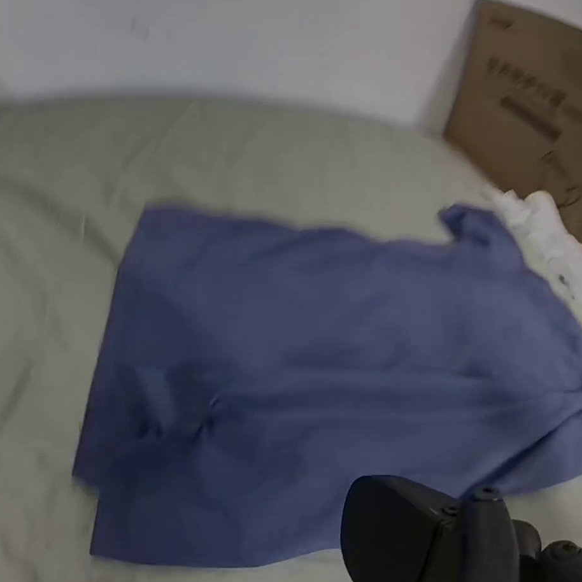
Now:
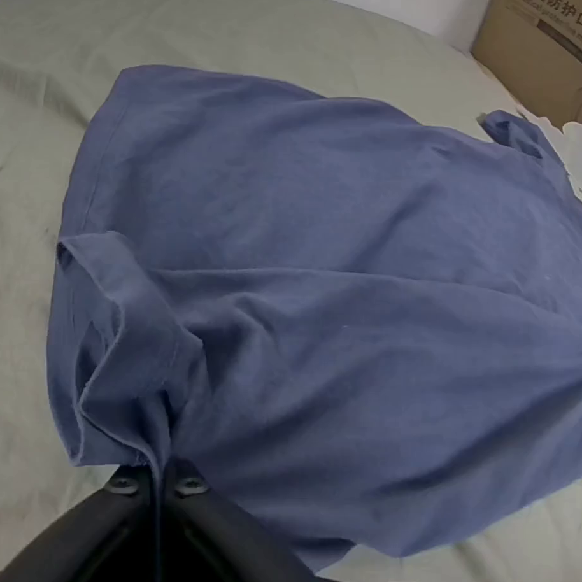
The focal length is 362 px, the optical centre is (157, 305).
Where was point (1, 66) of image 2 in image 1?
[42, 192]
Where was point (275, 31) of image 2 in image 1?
[262, 155]
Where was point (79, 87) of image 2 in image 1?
[110, 225]
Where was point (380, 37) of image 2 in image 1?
[355, 143]
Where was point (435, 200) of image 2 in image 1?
[379, 305]
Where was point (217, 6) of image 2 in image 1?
[215, 130]
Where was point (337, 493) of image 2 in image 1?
[289, 510]
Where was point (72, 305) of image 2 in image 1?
[119, 396]
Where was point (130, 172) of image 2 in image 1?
[152, 302]
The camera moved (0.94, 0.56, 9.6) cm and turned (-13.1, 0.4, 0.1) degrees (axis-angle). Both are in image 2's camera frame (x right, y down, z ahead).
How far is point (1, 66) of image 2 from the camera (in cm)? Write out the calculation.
Same point in image 1: (42, 192)
Lens distortion: too large to triangulate
Depth ≈ 30.7 cm
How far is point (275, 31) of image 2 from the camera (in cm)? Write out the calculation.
Same point in image 1: (262, 155)
Lens distortion: too large to triangulate
Depth ≈ 37.3 cm
